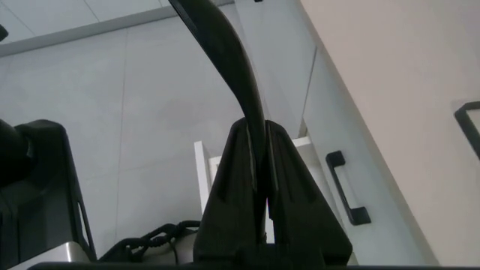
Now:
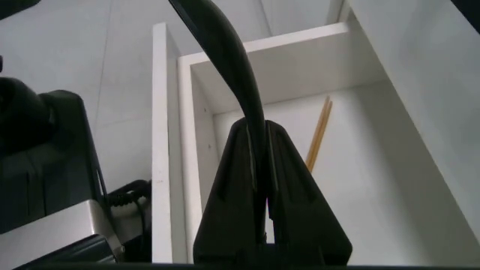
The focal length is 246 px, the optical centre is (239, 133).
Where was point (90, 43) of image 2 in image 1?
[110, 96]
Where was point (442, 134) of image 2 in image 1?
[352, 234]
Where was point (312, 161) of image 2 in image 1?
hidden
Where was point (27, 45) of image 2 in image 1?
[54, 98]
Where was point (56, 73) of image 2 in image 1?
[82, 124]
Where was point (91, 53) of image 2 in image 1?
[111, 106]
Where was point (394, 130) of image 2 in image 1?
hidden
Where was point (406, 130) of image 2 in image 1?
hidden
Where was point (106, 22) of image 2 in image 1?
[122, 77]
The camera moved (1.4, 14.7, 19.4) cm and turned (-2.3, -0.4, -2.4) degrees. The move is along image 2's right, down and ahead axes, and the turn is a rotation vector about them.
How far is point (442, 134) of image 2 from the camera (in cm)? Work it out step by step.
In image 1: (352, 234)
Lens distortion: small
With the camera's turn undone = (352, 234) rotated by (2.3, 0.4, 2.4) degrees = (348, 228)
Parallax in x = 348 - 442 = -94 px
Pixels from centre = 348 - 239 = 109 px
Depth = (focal length * move right - pixels from centre * move ahead) / parallax = (246 * 1.4 - 109 * 19.4) / (-94) = (344.4 - 2114.6) / (-94) = -1770.2 / (-94) = 18.8 cm
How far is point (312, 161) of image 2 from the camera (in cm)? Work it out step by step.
In image 1: hidden, so can't triangulate
Depth: about 39.2 cm
